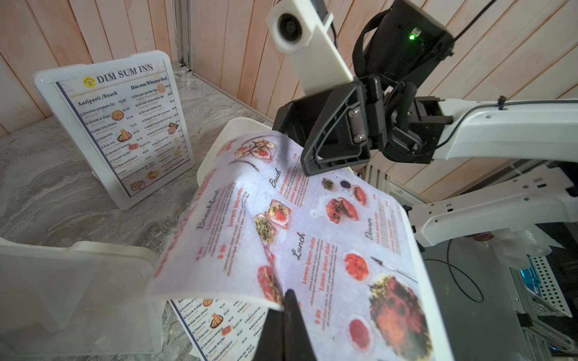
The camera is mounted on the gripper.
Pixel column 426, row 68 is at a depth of twenty-one centimetres.
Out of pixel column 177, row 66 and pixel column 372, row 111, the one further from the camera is pixel column 177, row 66.
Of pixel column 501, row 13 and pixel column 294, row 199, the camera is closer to pixel column 294, row 199.
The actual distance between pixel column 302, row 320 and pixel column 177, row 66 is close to seventy-nine centimetres.
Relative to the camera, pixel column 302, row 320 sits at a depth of seven centimetres.
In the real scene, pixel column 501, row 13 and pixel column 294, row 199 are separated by sixty centimetres, point to point.
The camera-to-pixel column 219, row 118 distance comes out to fifty-eight centimetres.
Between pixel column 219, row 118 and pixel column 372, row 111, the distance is fifty centimetres.
